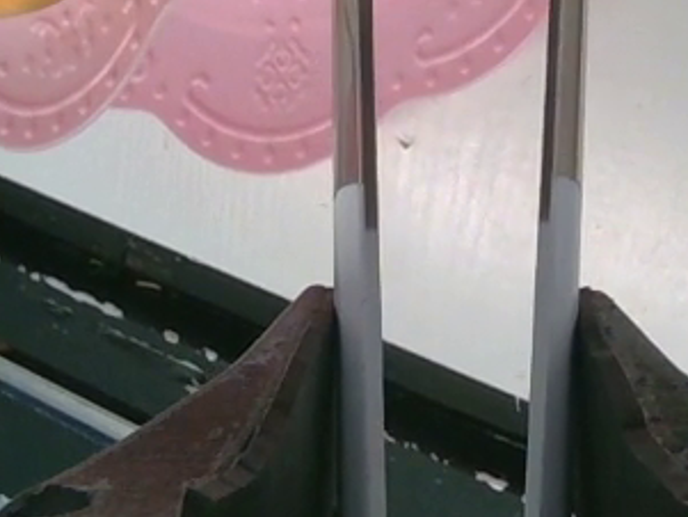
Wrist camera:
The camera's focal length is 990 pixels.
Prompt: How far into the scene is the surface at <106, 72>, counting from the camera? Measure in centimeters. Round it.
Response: About 20 cm

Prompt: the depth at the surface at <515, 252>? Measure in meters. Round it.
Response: About 0.30 m

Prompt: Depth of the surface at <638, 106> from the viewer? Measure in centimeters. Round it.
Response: About 26 cm

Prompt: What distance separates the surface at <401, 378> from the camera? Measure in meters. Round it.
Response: About 0.34 m

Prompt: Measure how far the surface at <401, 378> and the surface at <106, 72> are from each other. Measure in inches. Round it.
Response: About 7 in

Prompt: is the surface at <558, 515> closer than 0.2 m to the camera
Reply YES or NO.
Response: YES

